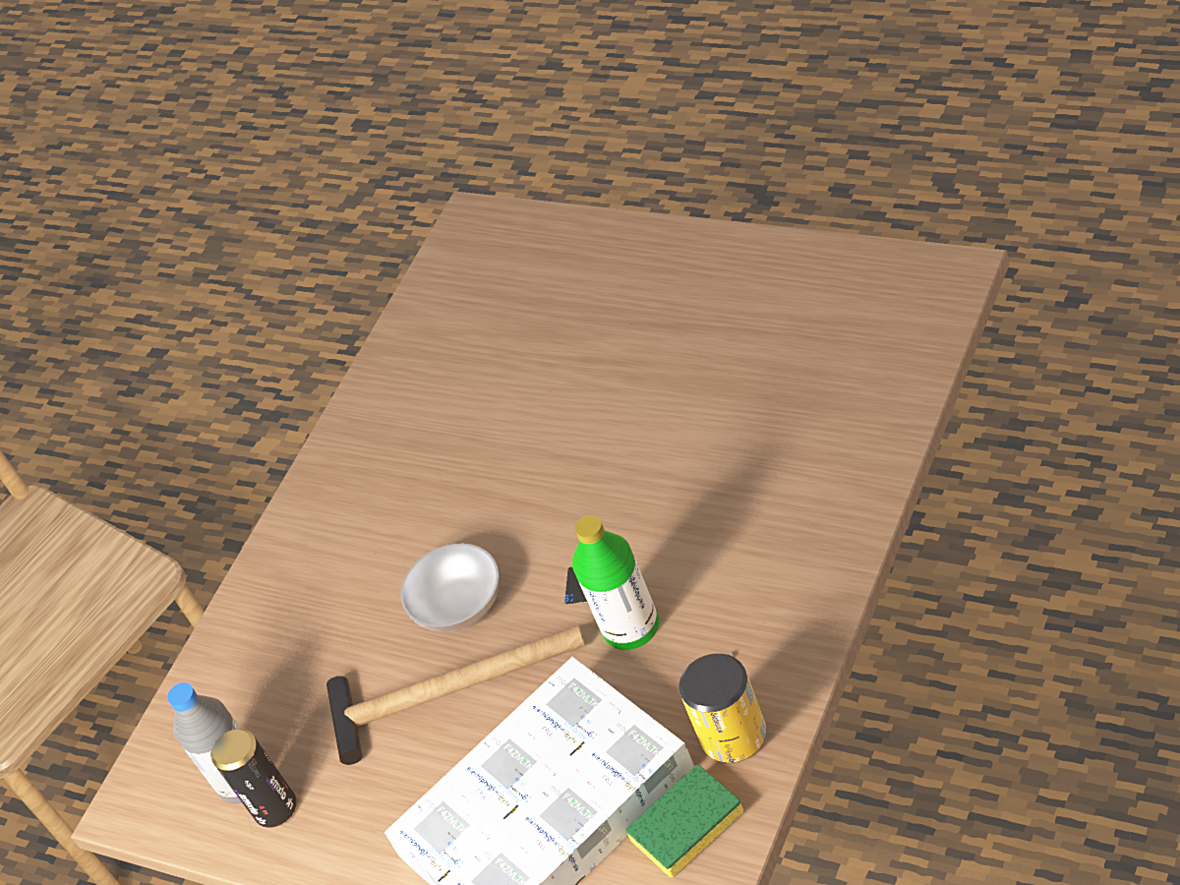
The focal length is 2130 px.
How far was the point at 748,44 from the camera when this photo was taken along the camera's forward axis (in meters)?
4.54

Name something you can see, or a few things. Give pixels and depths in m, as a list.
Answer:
- box (544, 790): 2.290 m
- can (254, 778): 2.345 m

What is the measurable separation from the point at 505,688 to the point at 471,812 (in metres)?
0.20

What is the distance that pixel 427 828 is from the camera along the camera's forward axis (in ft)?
7.54

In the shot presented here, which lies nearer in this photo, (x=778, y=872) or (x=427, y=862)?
(x=427, y=862)

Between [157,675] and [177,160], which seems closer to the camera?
[157,675]

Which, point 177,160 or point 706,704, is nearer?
point 706,704

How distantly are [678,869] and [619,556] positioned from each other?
34.7cm

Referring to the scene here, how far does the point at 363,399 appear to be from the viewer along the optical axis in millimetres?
2827

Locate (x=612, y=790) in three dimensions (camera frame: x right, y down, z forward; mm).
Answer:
(24, 370, 2268)

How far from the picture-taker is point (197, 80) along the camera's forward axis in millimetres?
4989

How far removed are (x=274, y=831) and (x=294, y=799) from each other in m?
0.04

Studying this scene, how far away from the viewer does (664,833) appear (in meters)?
2.25

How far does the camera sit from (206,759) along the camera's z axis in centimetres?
238.4

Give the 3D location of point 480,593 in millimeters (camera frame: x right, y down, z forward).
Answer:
(-131, 181, 2556)

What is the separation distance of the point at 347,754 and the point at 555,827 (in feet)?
0.99

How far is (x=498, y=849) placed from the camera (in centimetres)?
225.8

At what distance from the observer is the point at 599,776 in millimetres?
2283
